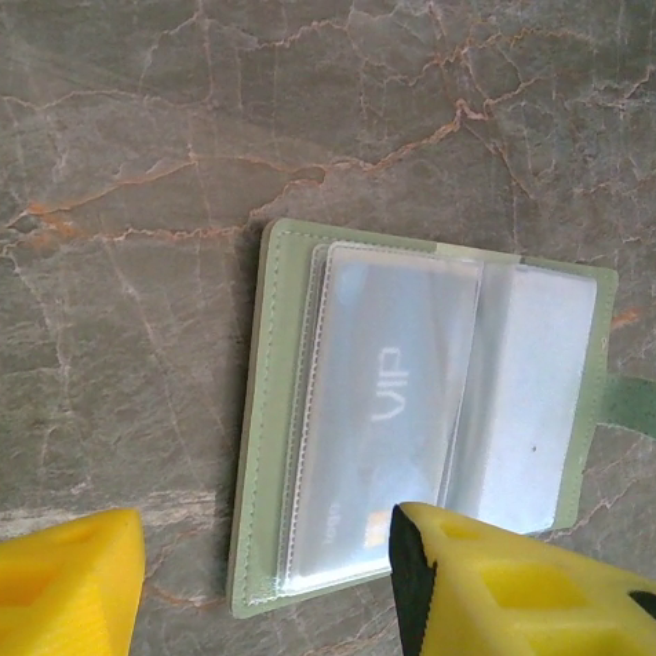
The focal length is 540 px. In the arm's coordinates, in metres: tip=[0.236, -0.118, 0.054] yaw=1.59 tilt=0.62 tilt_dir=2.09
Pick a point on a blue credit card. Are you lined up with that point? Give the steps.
Blue credit card: at (396, 309)
Where the gripper would land if it went straight down: (169, 450)
Gap right in the image ≈ 0.062 m
Gap up in the image ≈ 0.031 m
Image right, in the arm's axes = (cos(yaw), sin(yaw)) = (cos(1.59), sin(1.59)) = (-0.019, 1.000)
Image up, in the arm's axes = (-sin(yaw), cos(yaw)) = (-1.000, -0.019)
Move = gap right × image right + gap up × image up = 0.062 × (-0.019, 1.000) + 0.031 × (-1.000, -0.019) = (-0.032, 0.061) m
Target = tip + move = (0.236, -0.118) + (-0.032, 0.061) = (0.204, -0.057) m
Distance to move = √((-0.032)² + 0.061²) = 0.069 m
Lined up (within 0.02 m)? 0.069 ≥ 0.02, so no
